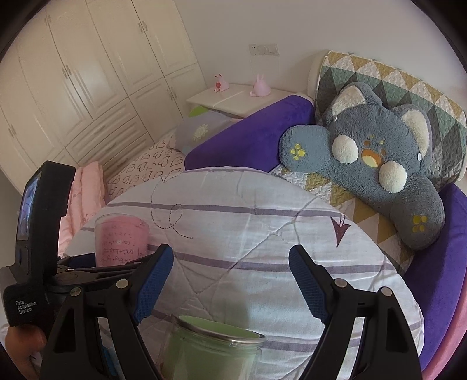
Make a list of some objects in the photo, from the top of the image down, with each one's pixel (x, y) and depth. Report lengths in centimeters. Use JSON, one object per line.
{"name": "white wall socket", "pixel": [271, 49], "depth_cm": 80.1}
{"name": "pink rabbit figurine", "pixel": [221, 84], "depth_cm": 123.0}
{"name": "pink rabbit figurine", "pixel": [261, 88], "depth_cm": 94.0}
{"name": "white nightstand", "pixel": [237, 100], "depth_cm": 104.6}
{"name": "gray pillow", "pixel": [193, 131], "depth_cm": 100.3}
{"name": "pink blanket", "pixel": [86, 197], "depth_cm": 80.2}
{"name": "pink cup", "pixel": [120, 239], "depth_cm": 15.5}

